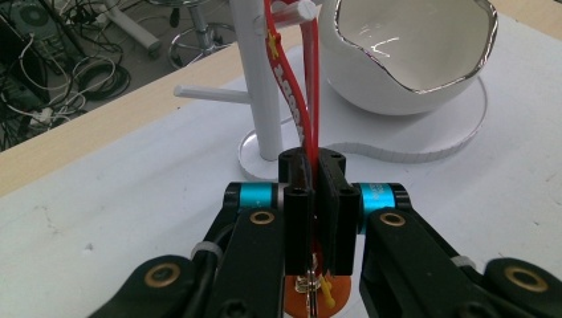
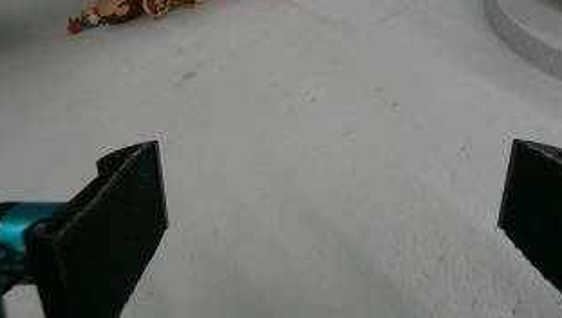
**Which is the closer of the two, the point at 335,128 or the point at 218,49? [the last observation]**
the point at 335,128

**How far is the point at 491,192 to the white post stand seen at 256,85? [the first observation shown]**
about 20.7 cm

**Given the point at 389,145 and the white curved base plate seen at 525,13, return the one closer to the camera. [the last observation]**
the point at 389,145

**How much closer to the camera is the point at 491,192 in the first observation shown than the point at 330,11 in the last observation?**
4.2 cm

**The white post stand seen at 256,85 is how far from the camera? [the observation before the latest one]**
about 17.2 cm

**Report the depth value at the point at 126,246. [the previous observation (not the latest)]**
about 22.2 cm

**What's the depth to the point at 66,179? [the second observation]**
about 20.3 cm

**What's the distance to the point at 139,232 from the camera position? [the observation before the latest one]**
about 22.7 cm

